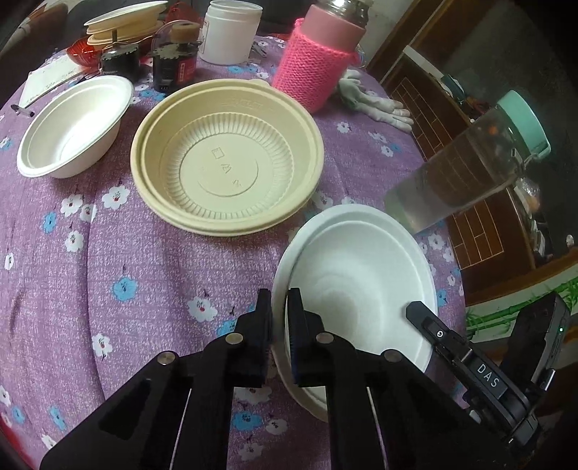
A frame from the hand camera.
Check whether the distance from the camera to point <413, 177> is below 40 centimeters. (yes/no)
Yes.
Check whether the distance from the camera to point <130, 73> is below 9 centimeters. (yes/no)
No.
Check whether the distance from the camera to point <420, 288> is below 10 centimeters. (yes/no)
No.
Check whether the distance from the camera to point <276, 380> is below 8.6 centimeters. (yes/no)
No.
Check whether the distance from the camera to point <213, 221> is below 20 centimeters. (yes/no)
Yes.
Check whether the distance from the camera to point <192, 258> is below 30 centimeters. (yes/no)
Yes.
